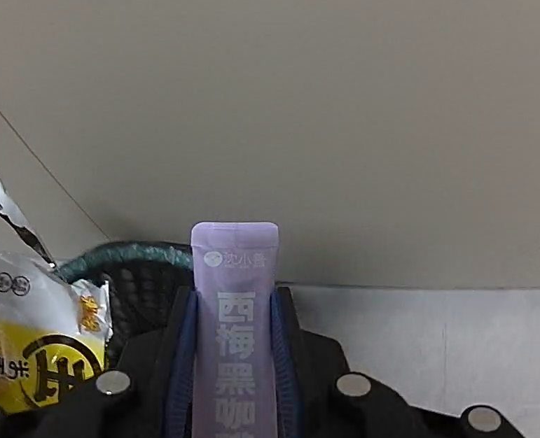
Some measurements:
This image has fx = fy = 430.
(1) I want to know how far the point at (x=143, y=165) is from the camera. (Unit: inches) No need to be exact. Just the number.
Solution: 10
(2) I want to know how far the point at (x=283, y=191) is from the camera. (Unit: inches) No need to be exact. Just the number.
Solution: 10
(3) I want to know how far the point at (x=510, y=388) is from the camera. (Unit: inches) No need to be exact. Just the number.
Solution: 22
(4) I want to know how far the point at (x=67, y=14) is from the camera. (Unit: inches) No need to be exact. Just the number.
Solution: 5
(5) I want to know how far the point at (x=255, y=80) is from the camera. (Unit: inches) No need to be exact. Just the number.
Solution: 7
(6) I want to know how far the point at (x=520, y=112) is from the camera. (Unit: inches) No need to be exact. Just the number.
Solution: 7
